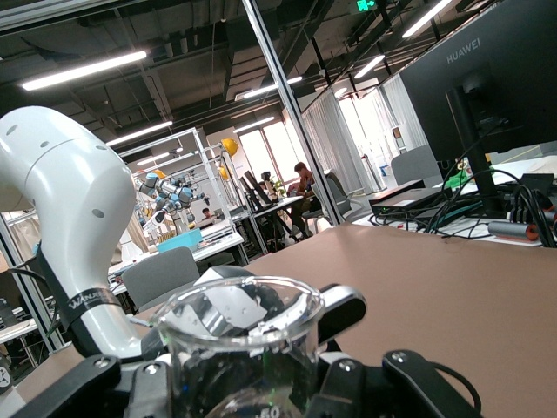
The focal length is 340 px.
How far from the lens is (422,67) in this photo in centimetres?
96.9

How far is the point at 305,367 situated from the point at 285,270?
95.3 cm

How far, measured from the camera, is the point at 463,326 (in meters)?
0.444

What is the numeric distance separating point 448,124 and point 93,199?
93.7 cm

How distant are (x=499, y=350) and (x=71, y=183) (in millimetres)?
516

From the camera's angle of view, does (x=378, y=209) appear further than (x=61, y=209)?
Yes

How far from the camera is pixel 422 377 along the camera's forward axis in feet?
0.304

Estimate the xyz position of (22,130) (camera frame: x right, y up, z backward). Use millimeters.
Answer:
(-323, 100, -417)

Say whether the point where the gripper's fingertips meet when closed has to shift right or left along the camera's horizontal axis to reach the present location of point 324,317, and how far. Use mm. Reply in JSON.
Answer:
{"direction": "right", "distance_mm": 39}

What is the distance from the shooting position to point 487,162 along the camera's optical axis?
32.21 inches

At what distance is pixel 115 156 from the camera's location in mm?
423

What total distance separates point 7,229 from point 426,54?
4.879 ft

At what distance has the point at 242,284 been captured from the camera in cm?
14.0

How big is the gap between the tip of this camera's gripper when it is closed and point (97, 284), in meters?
0.266

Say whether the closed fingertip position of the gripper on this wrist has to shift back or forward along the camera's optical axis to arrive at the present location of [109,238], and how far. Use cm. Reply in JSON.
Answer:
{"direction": "forward", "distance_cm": 21.8}

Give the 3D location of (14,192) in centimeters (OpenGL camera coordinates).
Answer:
(-35.6, 2.5, -44.6)

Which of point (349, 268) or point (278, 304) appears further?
point (349, 268)

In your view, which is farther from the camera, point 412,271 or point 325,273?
point 325,273

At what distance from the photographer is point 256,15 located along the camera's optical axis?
4.331 feet

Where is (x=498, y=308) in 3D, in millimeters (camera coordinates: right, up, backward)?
(294, -133, -450)

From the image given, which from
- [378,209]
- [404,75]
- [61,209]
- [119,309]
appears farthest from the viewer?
[378,209]

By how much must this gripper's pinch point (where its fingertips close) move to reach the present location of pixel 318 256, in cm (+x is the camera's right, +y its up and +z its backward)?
(12.9, -8.6, -90.2)

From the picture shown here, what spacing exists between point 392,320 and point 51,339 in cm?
124.0

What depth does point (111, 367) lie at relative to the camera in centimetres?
9.9

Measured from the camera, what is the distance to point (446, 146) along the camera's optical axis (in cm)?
101.3

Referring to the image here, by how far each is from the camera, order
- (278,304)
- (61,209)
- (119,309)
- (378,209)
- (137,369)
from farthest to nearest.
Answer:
(378,209) > (61,209) > (119,309) > (278,304) > (137,369)

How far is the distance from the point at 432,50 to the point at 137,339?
981mm
